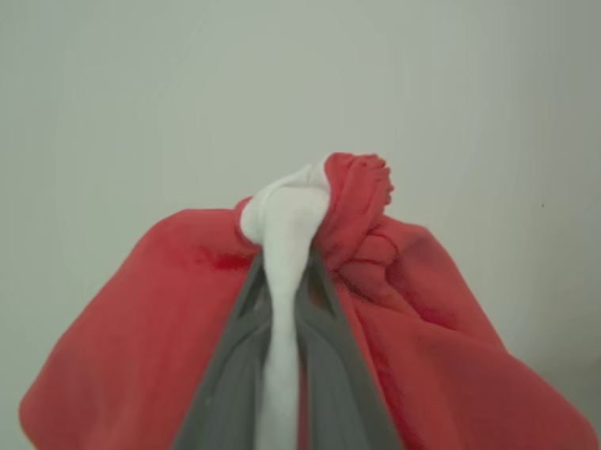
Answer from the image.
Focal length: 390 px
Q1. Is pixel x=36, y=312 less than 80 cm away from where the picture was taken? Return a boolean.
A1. True

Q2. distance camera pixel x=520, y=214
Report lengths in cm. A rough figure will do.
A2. 61 cm

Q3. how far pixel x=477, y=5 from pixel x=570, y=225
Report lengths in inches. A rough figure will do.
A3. 15 in

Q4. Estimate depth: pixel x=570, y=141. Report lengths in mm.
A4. 643 mm

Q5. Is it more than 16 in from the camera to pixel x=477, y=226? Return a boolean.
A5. True

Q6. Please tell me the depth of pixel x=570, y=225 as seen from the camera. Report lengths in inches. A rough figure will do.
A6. 26 in

